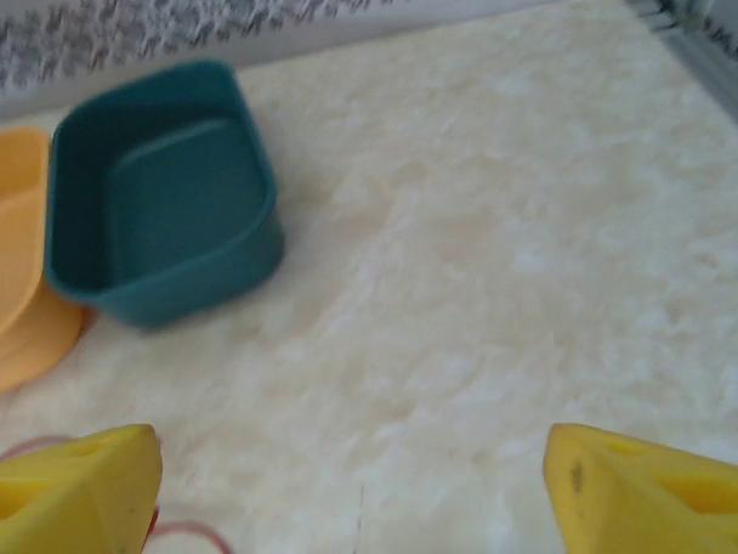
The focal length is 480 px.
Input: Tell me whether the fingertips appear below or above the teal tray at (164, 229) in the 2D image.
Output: Below.
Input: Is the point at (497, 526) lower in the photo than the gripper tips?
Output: Yes.
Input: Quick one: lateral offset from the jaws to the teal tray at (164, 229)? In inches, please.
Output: 6.1 inches left.
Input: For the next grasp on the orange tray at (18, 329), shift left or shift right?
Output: Left.
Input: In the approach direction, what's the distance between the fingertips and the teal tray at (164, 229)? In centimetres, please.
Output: 30.9 centimetres.
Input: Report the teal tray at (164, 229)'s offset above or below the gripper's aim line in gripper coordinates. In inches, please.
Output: 2.9 inches down.
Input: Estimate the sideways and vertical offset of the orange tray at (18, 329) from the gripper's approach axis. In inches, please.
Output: 8.2 inches left; 3.6 inches down.
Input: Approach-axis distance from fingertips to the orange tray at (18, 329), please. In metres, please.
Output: 0.183 metres.
